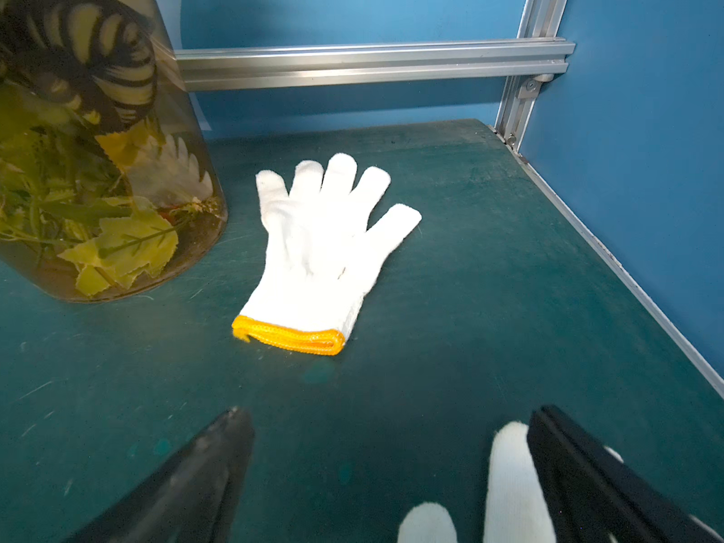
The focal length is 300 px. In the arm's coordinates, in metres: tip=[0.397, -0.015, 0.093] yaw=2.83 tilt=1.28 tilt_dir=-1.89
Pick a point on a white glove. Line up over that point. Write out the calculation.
White glove: at (326, 255)
Going straight down, the gripper lands at: (389, 503)
Error right in the image ≈ -0.052 m
Error up in the image ≈ 0.150 m
Image right, in the arm's axes = (cos(yaw), sin(yaw)) = (cos(2.83), sin(2.83)) = (-0.952, 0.307)
Image up, in the arm's axes = (-sin(yaw), cos(yaw)) = (-0.307, -0.952)
Move = error right * image right + error up * image up = -0.052 * (-0.952, 0.307) + 0.150 * (-0.307, -0.952) = (0.003, -0.159) m
New position = tip + move = (0.397, -0.015) + (0.003, -0.159) = (0.400, -0.174) m
Distance to move = sqrt(0.003^2 + (-0.159)^2) = 0.159 m
Lined up already (within 0.02 m)? 0.159 >= 0.02, so no
